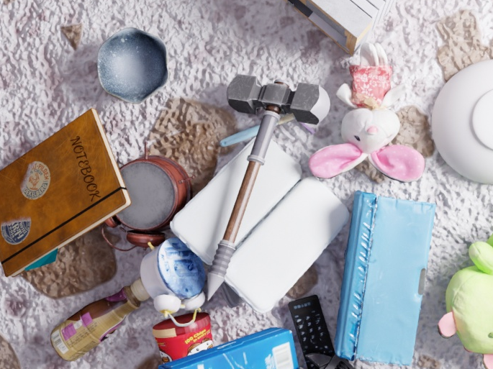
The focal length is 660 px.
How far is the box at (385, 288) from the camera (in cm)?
92.7
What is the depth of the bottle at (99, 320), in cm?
99.3
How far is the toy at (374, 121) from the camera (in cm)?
92.5
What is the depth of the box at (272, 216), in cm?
93.2
